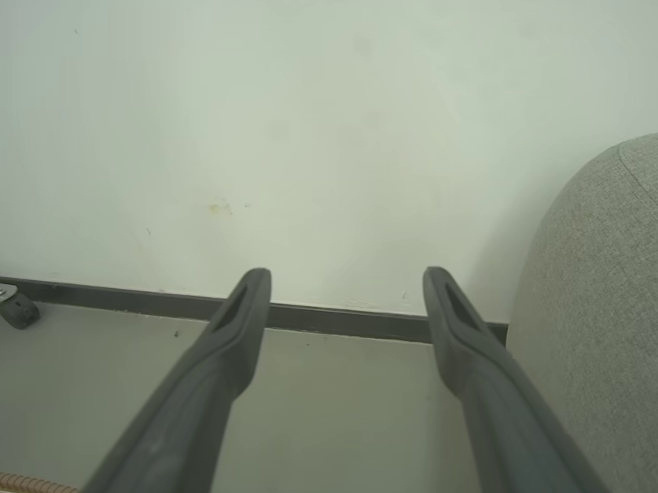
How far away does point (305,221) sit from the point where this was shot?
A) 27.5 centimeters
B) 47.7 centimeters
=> B
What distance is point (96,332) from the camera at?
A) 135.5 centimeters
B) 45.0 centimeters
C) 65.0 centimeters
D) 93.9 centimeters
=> C
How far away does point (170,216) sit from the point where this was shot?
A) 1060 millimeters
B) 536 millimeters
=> B
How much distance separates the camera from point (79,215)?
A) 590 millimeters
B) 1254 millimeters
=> A
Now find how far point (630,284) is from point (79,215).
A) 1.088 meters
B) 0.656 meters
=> B
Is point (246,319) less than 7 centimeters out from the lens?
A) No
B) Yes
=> A
